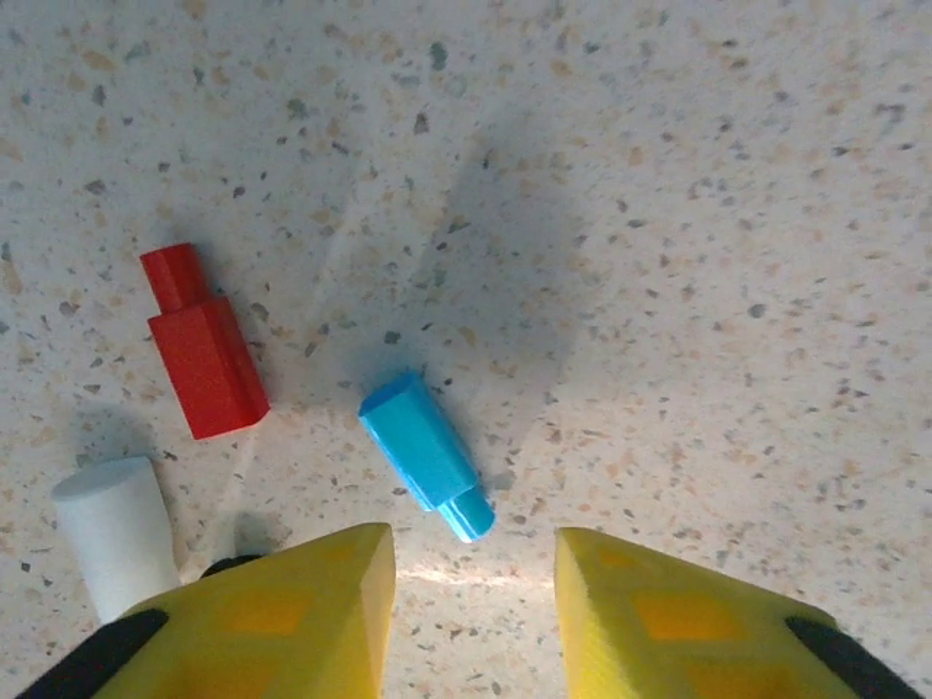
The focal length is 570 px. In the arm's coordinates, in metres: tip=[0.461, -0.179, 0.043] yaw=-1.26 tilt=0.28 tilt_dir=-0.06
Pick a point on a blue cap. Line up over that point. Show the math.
Blue cap: at (402, 418)
Going straight down, the gripper lands at: (464, 502)
Error right in the picture ≈ -0.011 m
Error up in the picture ≈ 0.018 m
Picture right, in the arm's axes = (cos(yaw), sin(yaw)) = (cos(-1.26), sin(-1.26)) = (0.306, -0.952)
Picture up, in the arm's axes = (-sin(yaw), cos(yaw)) = (0.952, 0.306)
Move = error right × picture right + error up × picture up = -0.011 × (0.306, -0.952) + 0.018 × (0.952, 0.306) = (0.014, 0.016) m
Goal = tip + move = (0.461, -0.179) + (0.014, 0.016) = (0.475, -0.163) m
Distance to move = √(0.014² + 0.016²) = 0.021 m
Already lined up (within 0.02 m)? 0.021 ≥ 0.02, so no
